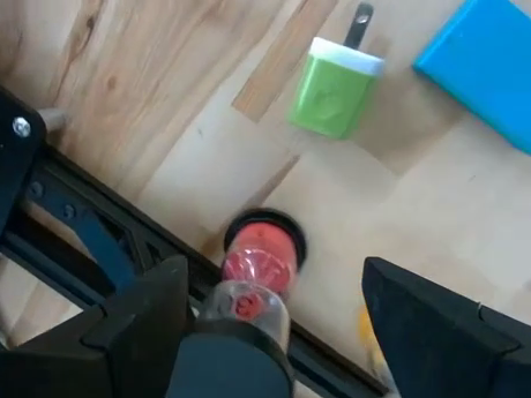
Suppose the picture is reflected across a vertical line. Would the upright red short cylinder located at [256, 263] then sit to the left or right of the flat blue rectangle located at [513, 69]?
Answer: right
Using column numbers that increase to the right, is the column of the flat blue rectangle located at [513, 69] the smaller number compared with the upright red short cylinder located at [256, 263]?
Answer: no
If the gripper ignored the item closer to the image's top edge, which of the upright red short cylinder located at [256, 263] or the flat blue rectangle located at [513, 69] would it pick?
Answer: the upright red short cylinder
